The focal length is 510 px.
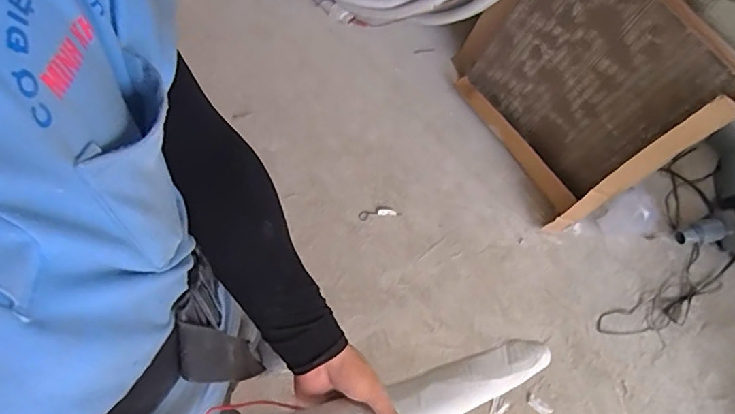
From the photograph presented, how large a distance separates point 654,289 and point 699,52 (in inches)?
27.16

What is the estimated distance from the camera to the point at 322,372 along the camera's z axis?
0.506 meters

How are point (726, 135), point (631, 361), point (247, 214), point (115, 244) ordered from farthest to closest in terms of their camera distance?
point (726, 135) > point (631, 361) > point (247, 214) > point (115, 244)

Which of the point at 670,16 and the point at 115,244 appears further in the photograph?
the point at 670,16

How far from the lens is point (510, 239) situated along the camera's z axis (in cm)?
155.2

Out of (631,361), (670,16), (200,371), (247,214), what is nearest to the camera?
(200,371)

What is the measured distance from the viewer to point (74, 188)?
25.9cm

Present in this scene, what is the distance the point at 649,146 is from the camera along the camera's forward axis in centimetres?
128.7

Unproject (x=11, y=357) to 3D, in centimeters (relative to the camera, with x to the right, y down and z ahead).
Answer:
(-16.1, 6.8, 23.0)

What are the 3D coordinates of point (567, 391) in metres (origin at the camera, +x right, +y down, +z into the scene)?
(0.548, 0.505, 1.384)

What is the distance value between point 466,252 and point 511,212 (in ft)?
0.651

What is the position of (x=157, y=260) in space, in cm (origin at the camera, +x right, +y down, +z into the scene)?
(-14.4, 3.7, 34.7)

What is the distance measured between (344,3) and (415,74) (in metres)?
0.384

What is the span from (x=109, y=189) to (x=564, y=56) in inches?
56.37

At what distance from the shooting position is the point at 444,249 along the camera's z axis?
152.4 centimetres

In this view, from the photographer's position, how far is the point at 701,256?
1.545 metres

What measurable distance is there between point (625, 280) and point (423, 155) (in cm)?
71.9

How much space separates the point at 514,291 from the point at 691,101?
669mm

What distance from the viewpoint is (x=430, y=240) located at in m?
1.530

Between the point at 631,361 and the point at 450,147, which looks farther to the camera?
the point at 450,147

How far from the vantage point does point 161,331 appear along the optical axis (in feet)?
1.236

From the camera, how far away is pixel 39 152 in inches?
9.37

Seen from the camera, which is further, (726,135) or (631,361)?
(726,135)
